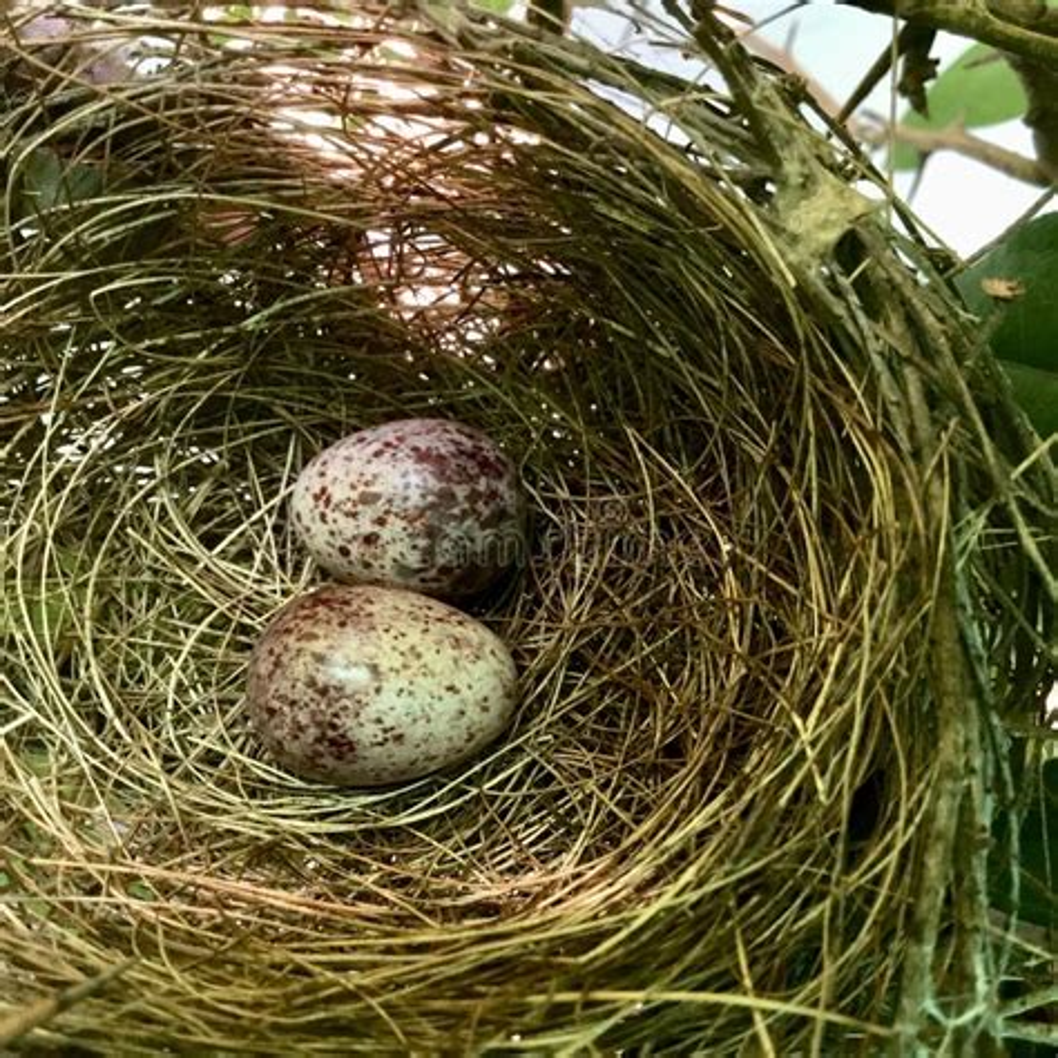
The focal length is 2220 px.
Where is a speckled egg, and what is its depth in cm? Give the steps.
Position in the image: (378, 686)
Edge pixels: (248, 686), (516, 686)
Span in pixels = 516 - 248 = 268 px
Actual span ~ 2.4 cm
Distance from the camera = focal length * actual span / span in pixels = 2220 * 2.4 / 268 = 19.9 cm
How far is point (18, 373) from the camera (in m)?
0.207
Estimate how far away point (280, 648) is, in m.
0.196
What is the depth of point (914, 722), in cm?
16.6
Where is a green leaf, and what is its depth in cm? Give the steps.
Position in the image: (967, 99)
Edge pixels: (893, 150), (1010, 68)
Span in pixels = sqrt((1010 - 893)**2 + (150 - 68)**2) = 143 px
Actual span ~ 1.5 cm
Distance from the camera = focal length * actual span / span in pixels = 2220 * 1.5 / 143 = 23.3 cm
